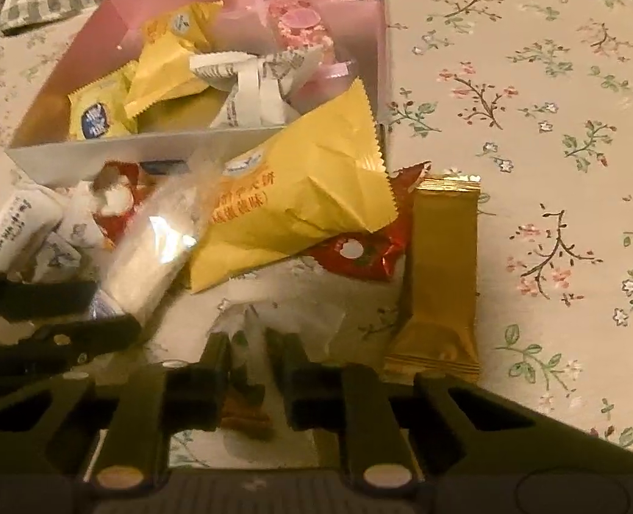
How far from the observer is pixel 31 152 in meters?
0.25

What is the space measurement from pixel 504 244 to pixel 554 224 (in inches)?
1.32

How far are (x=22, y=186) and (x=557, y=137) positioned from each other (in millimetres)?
384

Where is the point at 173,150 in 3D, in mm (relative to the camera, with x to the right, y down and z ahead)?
(-79, -59, 239)

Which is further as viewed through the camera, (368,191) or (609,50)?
(609,50)

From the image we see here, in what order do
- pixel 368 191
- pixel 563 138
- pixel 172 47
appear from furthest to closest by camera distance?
pixel 172 47 > pixel 563 138 > pixel 368 191

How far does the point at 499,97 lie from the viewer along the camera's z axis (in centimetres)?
26.7

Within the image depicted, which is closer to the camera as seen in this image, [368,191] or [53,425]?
[53,425]

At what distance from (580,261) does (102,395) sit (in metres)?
0.22

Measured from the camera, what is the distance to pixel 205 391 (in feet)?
0.31

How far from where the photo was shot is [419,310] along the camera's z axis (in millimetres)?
200

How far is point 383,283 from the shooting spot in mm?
219

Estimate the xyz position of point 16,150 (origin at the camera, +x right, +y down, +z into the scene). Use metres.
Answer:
(-0.201, -0.072, 0.253)

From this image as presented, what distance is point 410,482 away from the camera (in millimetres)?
57

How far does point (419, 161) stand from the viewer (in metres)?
0.25

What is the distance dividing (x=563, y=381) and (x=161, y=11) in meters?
0.42

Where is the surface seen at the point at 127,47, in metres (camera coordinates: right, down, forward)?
(-0.170, -0.194, 0.360)

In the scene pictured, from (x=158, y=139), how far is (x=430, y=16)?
0.770 ft

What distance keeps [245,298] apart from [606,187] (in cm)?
21.7

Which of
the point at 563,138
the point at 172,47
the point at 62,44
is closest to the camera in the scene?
the point at 563,138

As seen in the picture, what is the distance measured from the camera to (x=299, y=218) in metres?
0.18

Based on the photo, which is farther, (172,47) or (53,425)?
(172,47)

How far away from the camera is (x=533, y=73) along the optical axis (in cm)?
27.4
